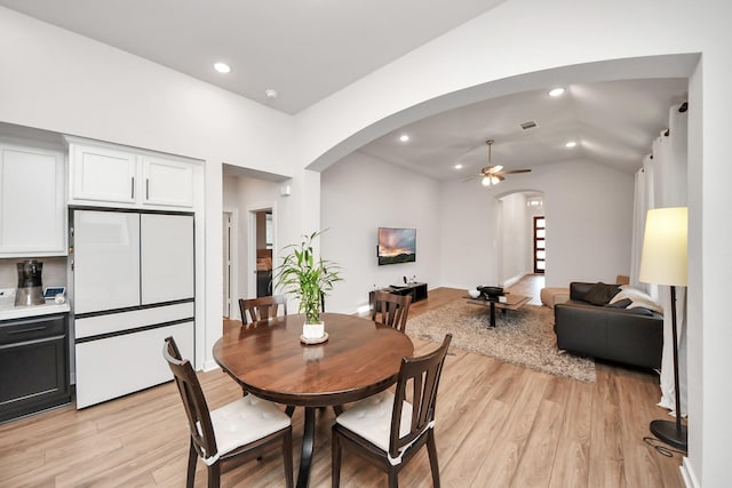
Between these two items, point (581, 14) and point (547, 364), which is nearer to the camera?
point (581, 14)

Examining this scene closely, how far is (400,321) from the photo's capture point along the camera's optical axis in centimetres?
249

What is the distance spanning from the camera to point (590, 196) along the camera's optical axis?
19.6 feet

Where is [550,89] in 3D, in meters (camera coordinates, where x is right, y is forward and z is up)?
(2.07, 3.17, 1.73)

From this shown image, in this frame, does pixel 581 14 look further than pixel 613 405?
No

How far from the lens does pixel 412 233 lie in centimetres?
678

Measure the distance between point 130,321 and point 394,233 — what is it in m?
4.63

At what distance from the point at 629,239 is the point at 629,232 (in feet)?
0.45

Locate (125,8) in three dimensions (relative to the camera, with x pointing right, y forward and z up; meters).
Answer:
(-1.85, 2.16, 1.81)

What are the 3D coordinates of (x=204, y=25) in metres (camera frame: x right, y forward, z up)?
(-1.34, 2.34, 1.81)

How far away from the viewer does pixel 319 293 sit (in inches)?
74.9

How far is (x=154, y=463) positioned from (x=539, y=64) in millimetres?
3723

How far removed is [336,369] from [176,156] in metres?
2.84

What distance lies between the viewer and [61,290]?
2.69 m

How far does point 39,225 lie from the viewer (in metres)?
2.52

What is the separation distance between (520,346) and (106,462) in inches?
167

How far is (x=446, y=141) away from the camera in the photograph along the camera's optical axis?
4.99 m

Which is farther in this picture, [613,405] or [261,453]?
[613,405]

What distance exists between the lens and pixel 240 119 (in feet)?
11.2

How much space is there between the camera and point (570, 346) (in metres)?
3.36

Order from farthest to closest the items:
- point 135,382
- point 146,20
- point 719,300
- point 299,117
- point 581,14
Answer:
1. point 299,117
2. point 135,382
3. point 146,20
4. point 581,14
5. point 719,300

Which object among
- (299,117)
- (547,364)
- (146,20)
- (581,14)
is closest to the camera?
(581,14)

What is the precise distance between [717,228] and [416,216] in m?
5.80
